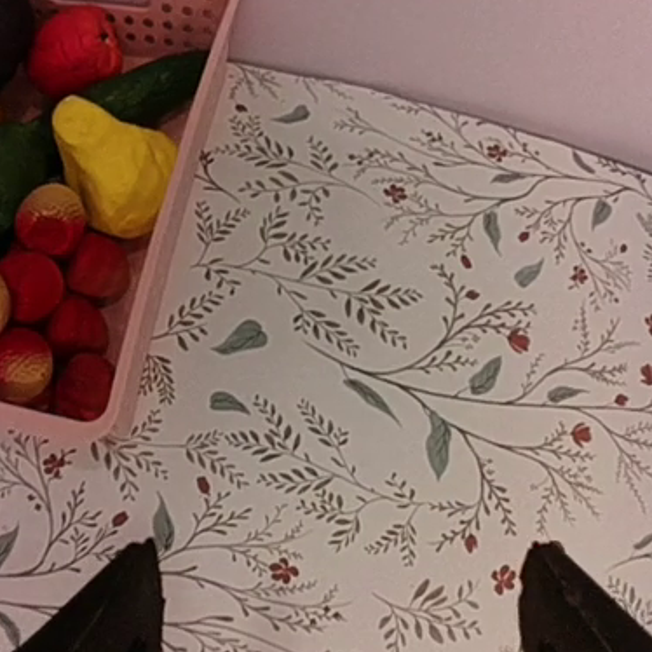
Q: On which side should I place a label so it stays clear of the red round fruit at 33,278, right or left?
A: right
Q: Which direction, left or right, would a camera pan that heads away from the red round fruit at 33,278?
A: right
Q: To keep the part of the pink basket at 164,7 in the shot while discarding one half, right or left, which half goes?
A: right
